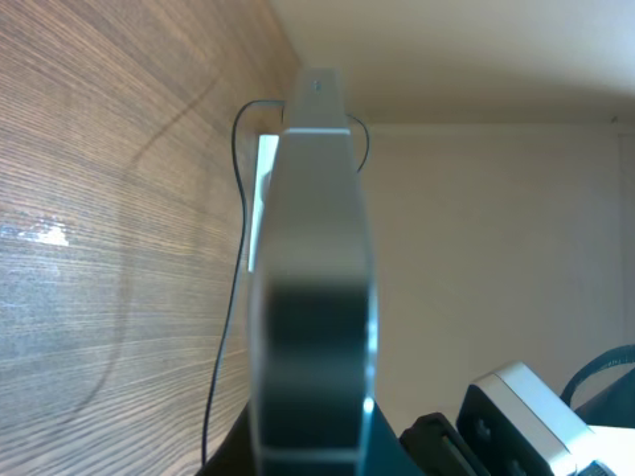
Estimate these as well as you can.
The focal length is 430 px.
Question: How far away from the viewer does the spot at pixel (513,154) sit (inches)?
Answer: About 38.1 inches.

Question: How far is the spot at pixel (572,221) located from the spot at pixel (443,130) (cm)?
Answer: My estimate is 34.3 centimetres.

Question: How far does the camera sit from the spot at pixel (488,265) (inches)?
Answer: Approximately 37.1 inches.

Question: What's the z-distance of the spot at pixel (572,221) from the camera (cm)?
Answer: Maybe 91.7 centimetres.

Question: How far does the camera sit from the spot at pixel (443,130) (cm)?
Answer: Maybe 101.0 centimetres.

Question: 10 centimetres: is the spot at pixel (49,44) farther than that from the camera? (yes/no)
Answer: Yes

